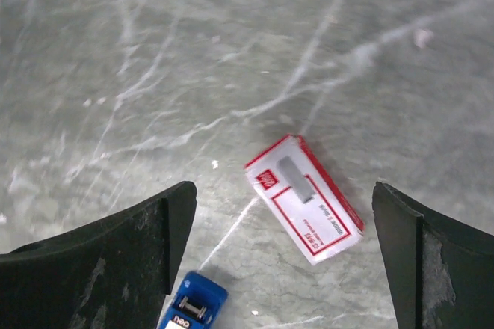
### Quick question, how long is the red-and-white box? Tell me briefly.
At full length, the red-and-white box measures close to 7.3 cm.

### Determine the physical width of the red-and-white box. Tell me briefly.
From the image, the width of the red-and-white box is estimated at 3.9 cm.

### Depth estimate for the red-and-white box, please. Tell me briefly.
Seen from the camera, the red-and-white box lies at a depth of 18.6 cm.

